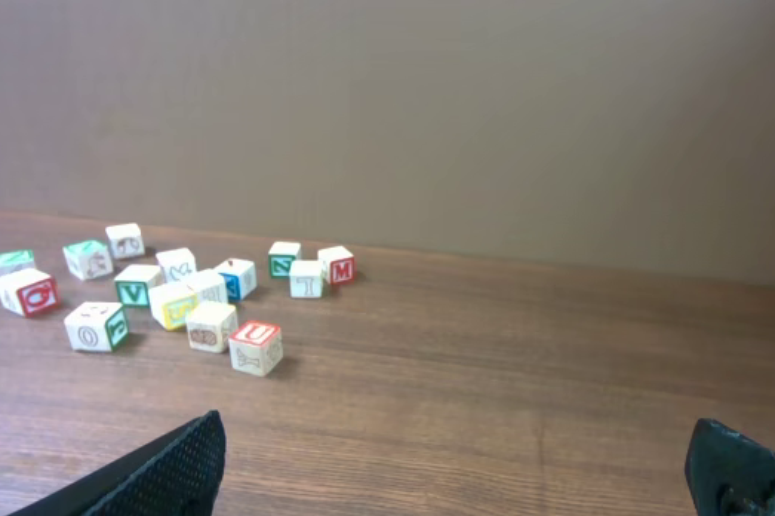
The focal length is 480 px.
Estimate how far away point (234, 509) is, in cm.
28.0
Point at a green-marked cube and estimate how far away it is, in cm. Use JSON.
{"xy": [18, 260], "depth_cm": 46.3}
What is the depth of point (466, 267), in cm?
60.3
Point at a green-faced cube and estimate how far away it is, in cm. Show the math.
Location: (142, 276)
Endpoints: (138, 264), (138, 306)
Size in the image = 306 − 264 = 42 px
True size ≈ 4.1 cm
Depth = focal length × true size / size in the image = 480 × 4.1 / 42 = 46.9 cm
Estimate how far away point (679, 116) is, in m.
0.554
